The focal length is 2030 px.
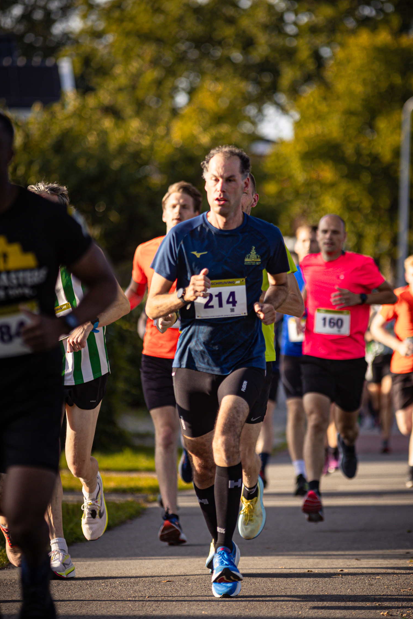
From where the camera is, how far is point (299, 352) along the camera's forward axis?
18.9 m

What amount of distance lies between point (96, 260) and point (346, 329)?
350 inches

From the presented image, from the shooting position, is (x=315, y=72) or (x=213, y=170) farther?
(x=315, y=72)

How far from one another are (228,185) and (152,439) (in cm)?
2008

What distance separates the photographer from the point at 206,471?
11239mm

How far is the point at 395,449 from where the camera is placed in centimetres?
2821

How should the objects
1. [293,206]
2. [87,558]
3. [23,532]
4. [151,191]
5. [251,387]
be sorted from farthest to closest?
[293,206], [151,191], [87,558], [251,387], [23,532]

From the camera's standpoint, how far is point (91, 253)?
311 inches

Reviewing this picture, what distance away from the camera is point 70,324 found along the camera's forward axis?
757 cm

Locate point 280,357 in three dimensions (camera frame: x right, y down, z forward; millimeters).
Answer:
(773, 497, 21215)

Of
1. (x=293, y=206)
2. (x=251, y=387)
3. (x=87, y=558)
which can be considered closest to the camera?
(x=251, y=387)

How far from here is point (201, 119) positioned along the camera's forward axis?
6298 centimetres

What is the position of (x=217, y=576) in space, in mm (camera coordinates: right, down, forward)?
(58, 1391, 10560)

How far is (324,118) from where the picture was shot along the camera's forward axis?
62479mm

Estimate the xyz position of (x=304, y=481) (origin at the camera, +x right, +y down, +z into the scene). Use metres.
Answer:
(0.88, 1.56, 18.41)

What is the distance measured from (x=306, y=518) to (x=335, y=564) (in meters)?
3.45

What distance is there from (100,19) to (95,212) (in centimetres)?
2444

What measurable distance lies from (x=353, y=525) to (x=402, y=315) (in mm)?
5658

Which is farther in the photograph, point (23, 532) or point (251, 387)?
point (251, 387)

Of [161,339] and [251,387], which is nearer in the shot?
[251,387]

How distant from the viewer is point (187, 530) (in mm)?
15134

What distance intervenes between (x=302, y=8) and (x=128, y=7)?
842 cm

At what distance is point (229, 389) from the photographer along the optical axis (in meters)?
10.7
